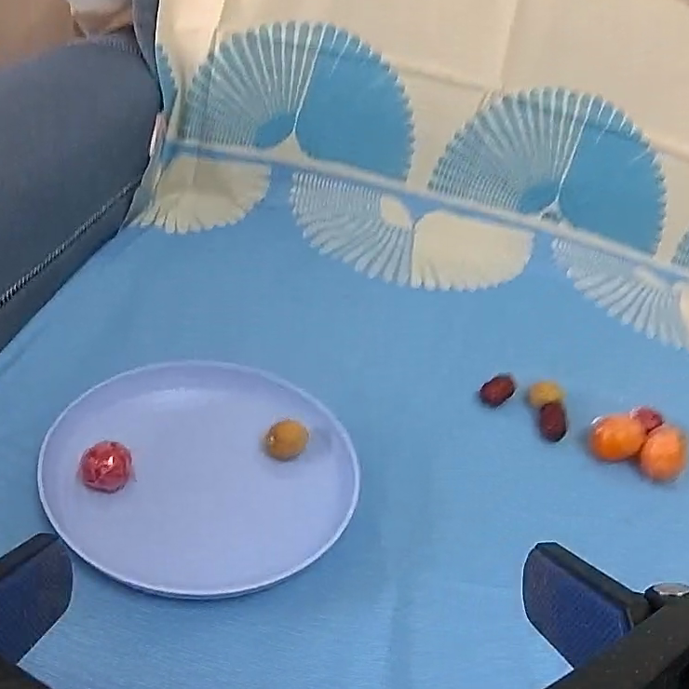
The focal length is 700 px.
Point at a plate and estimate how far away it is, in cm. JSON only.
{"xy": [212, 540], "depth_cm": 40.3}
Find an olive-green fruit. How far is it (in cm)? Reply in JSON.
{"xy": [284, 438], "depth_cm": 45.3}
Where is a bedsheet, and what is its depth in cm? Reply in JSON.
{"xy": [398, 642], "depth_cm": 36.4}
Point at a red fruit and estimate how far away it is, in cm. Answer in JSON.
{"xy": [107, 466], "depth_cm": 41.5}
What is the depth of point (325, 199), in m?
0.760
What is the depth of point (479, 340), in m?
0.605
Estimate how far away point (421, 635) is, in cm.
37.0
